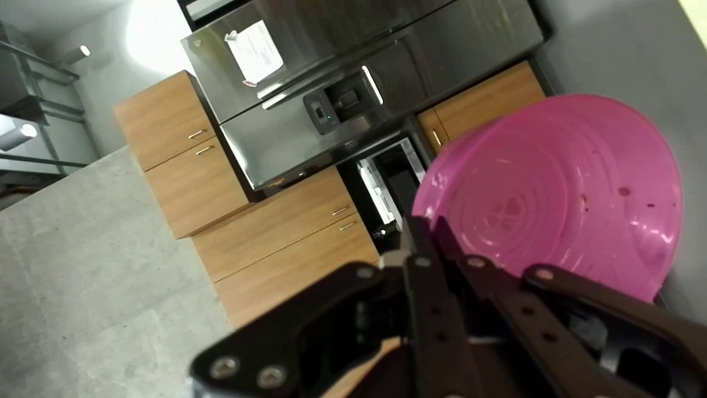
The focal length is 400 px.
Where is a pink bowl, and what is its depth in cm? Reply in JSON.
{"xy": [552, 183], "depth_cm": 19.8}
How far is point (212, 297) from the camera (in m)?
2.97
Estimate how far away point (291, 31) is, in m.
2.14
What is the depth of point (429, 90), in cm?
216.4
